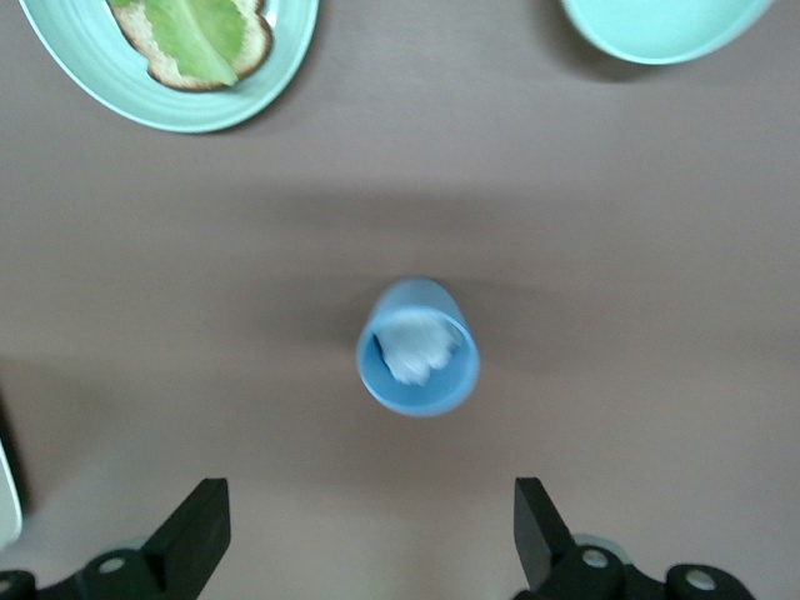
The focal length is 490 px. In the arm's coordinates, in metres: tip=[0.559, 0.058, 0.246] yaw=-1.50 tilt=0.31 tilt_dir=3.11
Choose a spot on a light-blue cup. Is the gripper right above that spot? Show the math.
Light-blue cup: pixel (415, 294)
Going straight down, the gripper lands at: (399, 261)
Error right in the image ~ 0.013 m
Error up in the image ~ -0.007 m
Image right, in the arm's axes = (cos(yaw), sin(yaw)) = (cos(-1.50), sin(-1.50)) = (0.071, -0.997)
Image up, in the arm's axes = (-sin(yaw), cos(yaw)) = (0.997, 0.071)
Move = error right * image right + error up * image up = 0.013 * (0.071, -0.997) + (-0.007) * (0.997, 0.071) = (-0.006, -0.013) m
New position = tip + move = (0.559, 0.058) + (-0.006, -0.013) = (0.553, 0.045) m
Length of the move = sqrt((-0.006)**2 + (-0.013)**2) = 0.014 m
Lined up (within 0.02 m)? 0.014 < 0.02, so yes
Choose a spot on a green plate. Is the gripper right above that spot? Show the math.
Green plate: pixel (79, 31)
Going straight down, the gripper lands at: (399, 261)
Error right in the image ~ -0.217 m
Error up in the image ~ 0.173 m
Image right, in the arm's axes = (cos(yaw), sin(yaw)) = (cos(-1.50), sin(-1.50)) = (0.071, -0.997)
Image up, in the arm's axes = (-sin(yaw), cos(yaw)) = (0.997, 0.071)
Move = error right * image right + error up * image up = -0.217 * (0.071, -0.997) + 0.173 * (0.997, 0.071) = (0.157, 0.229) m
New position = tip + move = (0.559, 0.058) + (0.157, 0.229) = (0.716, 0.287) m
Length of the move = sqrt(0.157**2 + 0.229**2) = 0.278 m
Lined up (within 0.02 m)? 0.278 >= 0.02, so no
